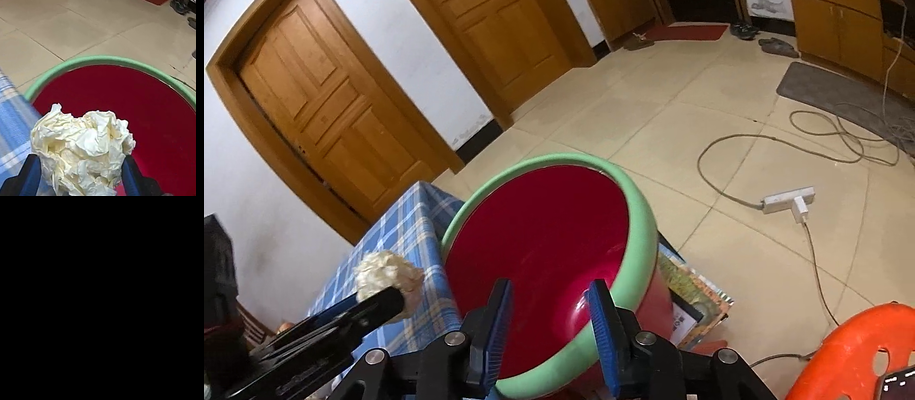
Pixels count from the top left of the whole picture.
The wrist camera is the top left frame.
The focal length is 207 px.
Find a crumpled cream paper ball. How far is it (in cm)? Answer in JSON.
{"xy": [82, 150], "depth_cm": 9.9}
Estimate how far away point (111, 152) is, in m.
0.102
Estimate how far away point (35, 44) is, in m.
1.214
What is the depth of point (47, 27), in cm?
135.5
